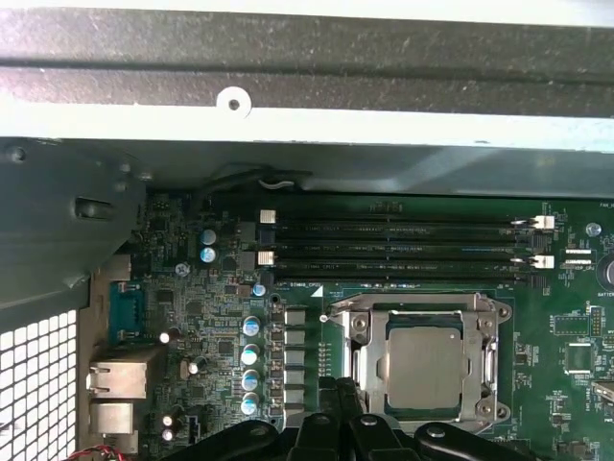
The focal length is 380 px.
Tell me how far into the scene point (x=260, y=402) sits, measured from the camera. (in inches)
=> 8.0in
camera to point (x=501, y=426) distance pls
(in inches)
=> 8.2in
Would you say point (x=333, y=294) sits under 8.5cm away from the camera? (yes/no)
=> No
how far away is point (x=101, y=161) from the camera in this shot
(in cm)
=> 12.4cm
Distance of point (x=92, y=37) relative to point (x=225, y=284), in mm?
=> 160mm
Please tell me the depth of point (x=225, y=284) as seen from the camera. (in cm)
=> 20.3cm
